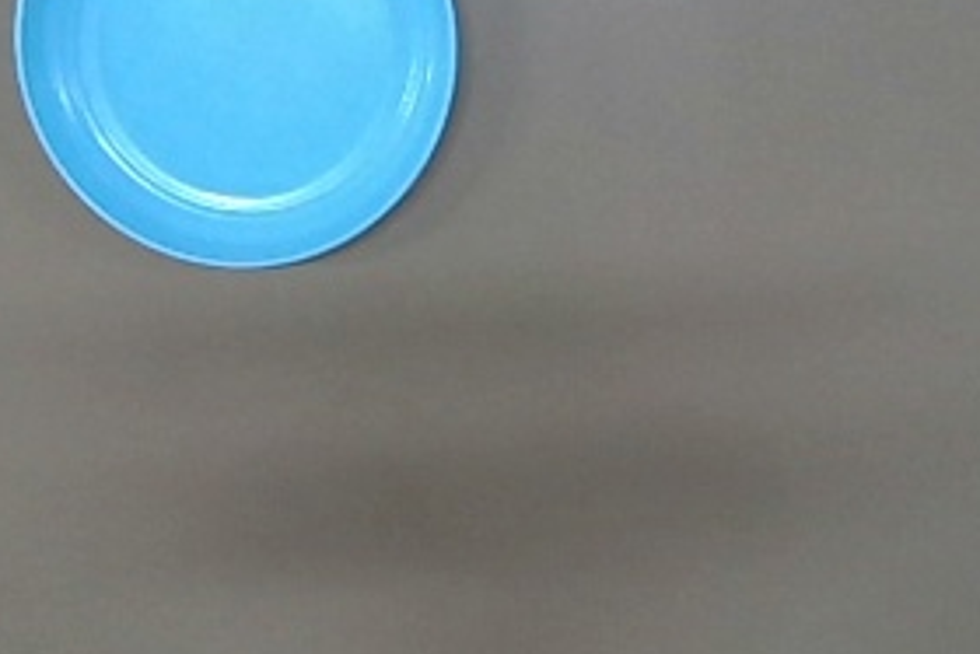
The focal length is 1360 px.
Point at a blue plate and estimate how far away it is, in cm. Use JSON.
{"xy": [236, 22], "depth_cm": 61.6}
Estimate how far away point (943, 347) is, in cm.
63.5
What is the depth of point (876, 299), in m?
0.631
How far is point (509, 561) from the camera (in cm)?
67.1
